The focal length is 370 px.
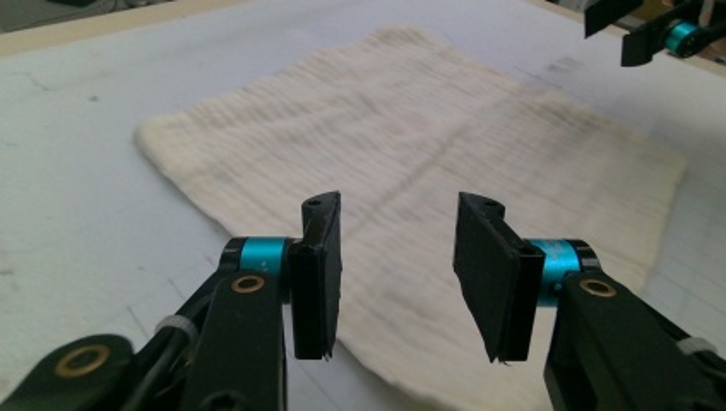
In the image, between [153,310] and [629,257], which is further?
[629,257]

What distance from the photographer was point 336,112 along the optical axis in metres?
0.283

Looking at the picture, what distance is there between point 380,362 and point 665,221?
0.703 ft

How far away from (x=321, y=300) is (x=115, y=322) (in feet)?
0.438

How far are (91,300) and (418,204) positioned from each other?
0.567ft

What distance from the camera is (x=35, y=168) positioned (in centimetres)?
21.3

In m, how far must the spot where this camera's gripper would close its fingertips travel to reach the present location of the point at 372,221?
0.101

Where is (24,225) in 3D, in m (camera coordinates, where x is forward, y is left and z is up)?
(0.187, 0.172, -0.010)

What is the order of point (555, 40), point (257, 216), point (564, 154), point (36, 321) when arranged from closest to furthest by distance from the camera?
point (36, 321), point (257, 216), point (564, 154), point (555, 40)

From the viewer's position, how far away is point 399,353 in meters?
0.165

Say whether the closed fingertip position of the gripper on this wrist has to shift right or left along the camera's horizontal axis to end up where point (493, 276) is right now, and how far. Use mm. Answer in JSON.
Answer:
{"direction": "right", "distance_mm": 19}

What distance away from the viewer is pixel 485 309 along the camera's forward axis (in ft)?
0.279

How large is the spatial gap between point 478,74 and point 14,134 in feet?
1.168

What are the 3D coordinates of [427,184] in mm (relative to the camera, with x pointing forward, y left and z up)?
(240, -41, 14)

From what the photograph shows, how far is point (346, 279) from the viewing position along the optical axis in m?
0.187

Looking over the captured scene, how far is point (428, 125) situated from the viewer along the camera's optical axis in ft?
0.934

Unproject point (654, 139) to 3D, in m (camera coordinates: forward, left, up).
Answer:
(0.308, -0.244, 0.055)

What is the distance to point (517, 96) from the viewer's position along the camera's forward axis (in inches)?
12.99

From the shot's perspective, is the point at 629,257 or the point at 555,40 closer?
the point at 629,257

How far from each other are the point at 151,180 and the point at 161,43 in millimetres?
177

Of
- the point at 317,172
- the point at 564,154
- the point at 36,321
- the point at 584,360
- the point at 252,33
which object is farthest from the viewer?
the point at 252,33

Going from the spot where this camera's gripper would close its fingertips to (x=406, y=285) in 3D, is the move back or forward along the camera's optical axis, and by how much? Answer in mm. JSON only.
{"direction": "forward", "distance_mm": 75}

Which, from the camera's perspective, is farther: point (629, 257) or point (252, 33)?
point (252, 33)

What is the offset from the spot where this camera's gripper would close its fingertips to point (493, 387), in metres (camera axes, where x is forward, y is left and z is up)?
(0.046, -0.047, -0.071)

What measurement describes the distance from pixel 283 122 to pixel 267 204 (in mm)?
80

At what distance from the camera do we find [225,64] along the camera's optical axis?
0.314 meters

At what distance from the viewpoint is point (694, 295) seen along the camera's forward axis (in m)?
0.205
